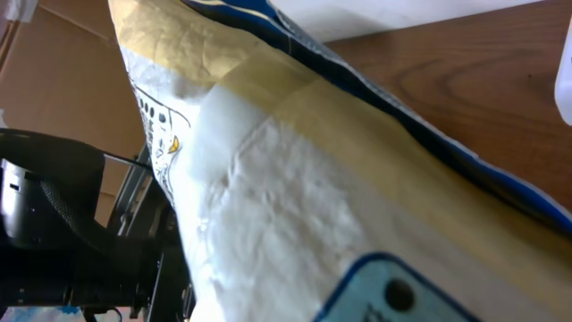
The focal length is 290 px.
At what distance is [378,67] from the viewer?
525mm

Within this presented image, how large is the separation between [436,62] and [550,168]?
217 mm

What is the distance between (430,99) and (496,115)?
0.095 meters

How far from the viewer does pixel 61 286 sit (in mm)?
205

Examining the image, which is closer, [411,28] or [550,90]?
[550,90]

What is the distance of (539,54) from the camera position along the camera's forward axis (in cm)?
31.3

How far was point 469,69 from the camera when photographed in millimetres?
373

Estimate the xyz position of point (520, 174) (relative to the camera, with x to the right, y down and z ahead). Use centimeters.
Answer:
(23.6, 1.5, 28.6)

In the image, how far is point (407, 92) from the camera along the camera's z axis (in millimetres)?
445

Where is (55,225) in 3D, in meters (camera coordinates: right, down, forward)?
(-0.149, 0.043, 0.188)

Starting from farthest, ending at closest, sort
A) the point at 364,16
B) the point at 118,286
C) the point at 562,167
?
the point at 364,16, the point at 562,167, the point at 118,286

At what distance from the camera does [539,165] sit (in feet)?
0.905

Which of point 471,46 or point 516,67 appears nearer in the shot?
point 516,67

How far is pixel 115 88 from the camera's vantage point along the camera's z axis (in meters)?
0.753

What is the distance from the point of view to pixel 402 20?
496 mm

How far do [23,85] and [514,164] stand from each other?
936 millimetres

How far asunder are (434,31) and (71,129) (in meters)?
0.821
